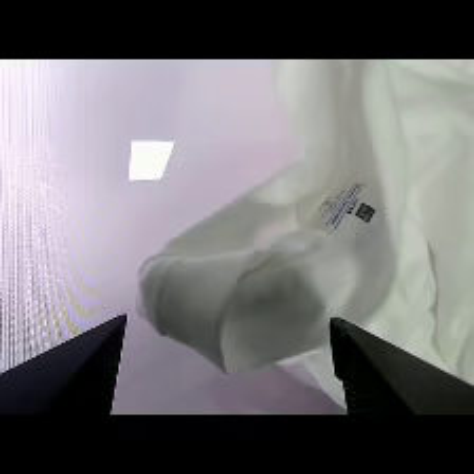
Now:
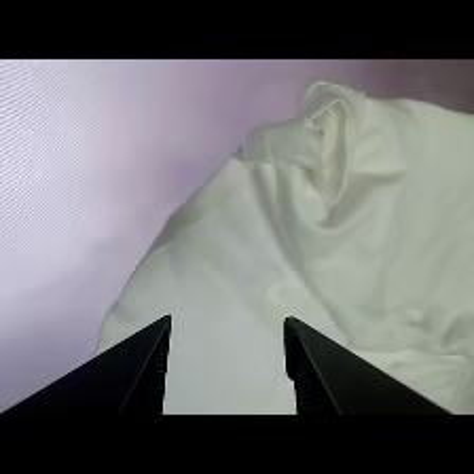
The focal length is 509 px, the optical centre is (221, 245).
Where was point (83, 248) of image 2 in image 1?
out of view
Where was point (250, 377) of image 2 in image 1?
out of view
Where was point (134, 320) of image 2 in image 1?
out of view
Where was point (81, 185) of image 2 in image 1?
out of view
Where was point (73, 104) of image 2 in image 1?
out of view
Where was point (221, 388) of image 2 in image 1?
out of view
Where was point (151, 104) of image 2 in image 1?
out of view
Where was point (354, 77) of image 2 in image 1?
out of view
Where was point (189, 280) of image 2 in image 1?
out of view
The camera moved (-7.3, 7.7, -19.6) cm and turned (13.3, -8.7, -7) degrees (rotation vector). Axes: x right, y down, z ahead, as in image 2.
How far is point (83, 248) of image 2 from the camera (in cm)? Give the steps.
Match in image 1: out of view, so can't triangulate
Depth ≈ 28.5 cm
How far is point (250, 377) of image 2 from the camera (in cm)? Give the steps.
Match in image 1: out of view, so can't triangulate
Depth ≈ 37.0 cm
